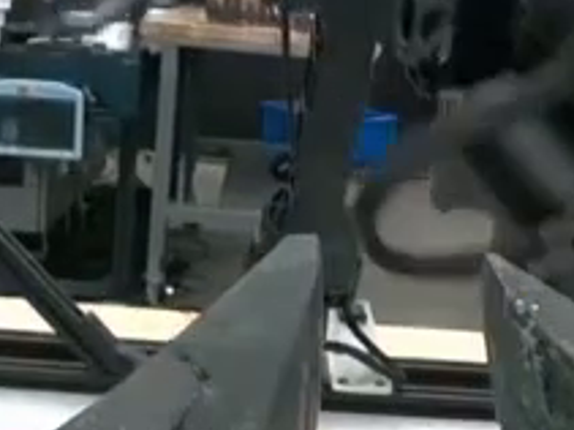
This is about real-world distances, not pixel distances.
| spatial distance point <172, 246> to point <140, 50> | 0.84 m |
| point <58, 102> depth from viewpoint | 2.52 m |
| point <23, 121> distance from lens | 2.54 m |
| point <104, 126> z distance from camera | 2.66 m |
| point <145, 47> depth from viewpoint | 2.67 m |
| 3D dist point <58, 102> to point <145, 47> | 0.33 m |
